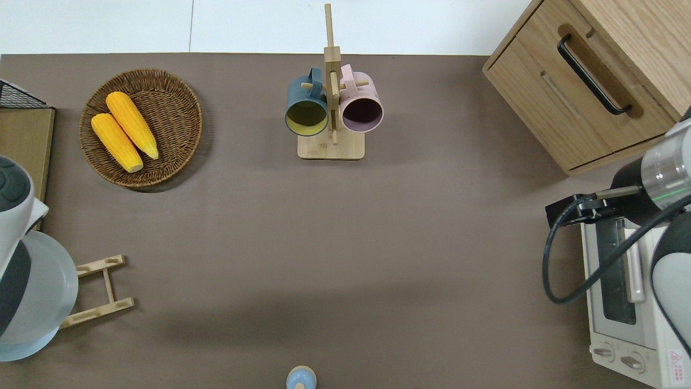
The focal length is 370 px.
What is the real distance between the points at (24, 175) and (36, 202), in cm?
15.9
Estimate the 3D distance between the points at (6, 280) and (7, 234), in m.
0.040
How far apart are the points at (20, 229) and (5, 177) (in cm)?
5.3
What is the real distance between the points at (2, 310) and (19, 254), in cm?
5.2
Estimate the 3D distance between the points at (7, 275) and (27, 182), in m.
0.083
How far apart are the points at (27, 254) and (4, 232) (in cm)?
4.4
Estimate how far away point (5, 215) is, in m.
0.318
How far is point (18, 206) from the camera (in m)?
0.327
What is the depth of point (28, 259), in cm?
35.6
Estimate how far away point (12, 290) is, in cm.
33.1
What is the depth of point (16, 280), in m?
0.338
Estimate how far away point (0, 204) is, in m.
0.316
